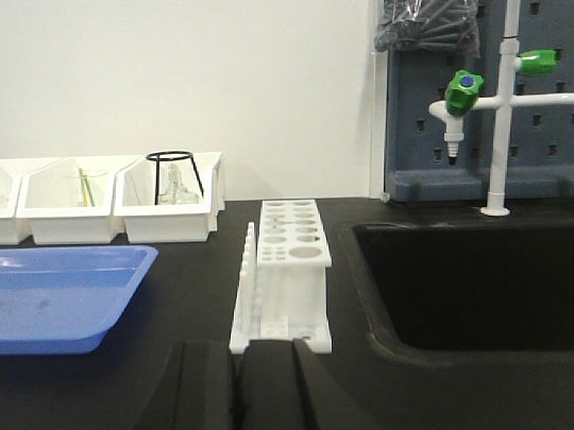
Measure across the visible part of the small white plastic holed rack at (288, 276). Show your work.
True span ≈ 8.4 cm
Edges: (239, 276), (324, 276)
Span in the image = 324 - 239 = 85 px
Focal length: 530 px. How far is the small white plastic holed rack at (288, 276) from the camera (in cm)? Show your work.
Distance = focal length · true span / span in the image = 530 · 8.4 / 85 = 52.4 cm
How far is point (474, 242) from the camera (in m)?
0.850
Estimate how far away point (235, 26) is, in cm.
99.1
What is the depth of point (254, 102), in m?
1.030
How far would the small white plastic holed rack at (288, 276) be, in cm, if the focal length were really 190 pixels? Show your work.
Distance = focal length · true span / span in the image = 190 · 8.4 / 85 = 18.8 cm
